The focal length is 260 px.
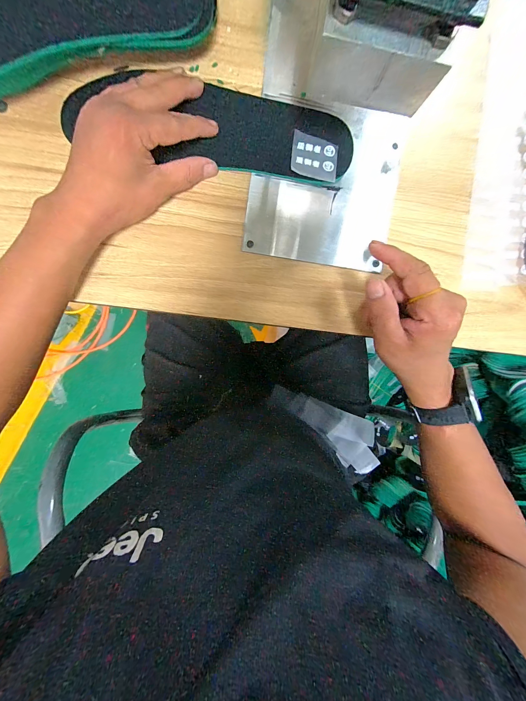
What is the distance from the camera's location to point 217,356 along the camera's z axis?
1.581 feet

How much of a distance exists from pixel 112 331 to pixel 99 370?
0.17 metres

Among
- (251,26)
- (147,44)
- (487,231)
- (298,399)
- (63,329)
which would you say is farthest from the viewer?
(63,329)

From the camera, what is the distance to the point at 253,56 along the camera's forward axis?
24.1cm

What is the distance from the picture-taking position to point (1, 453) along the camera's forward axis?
1004mm

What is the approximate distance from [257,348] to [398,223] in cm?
31.1

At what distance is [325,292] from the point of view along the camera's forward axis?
0.855ft

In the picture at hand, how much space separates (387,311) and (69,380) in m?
1.21

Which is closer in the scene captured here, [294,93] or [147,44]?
[147,44]

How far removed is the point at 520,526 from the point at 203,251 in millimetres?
418

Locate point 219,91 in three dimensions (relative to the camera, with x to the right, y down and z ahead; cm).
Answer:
(-3.9, -23.6, 23.8)

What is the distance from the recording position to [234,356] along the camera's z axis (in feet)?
1.61

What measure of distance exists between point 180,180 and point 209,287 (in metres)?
0.09

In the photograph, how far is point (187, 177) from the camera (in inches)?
8.96

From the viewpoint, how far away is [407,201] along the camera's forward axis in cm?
25.9

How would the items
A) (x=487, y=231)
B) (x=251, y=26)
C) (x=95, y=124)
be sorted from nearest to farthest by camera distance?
(x=95, y=124), (x=251, y=26), (x=487, y=231)

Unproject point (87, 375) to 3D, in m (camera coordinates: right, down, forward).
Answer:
(-0.700, 0.099, 1.043)

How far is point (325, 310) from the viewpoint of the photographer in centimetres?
26.2

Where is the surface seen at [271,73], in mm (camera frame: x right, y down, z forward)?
(8, -258, 243)

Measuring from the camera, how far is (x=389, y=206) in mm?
258

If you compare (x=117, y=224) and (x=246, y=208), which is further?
(x=246, y=208)

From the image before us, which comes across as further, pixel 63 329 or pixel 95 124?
pixel 63 329

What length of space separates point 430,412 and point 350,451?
257 millimetres
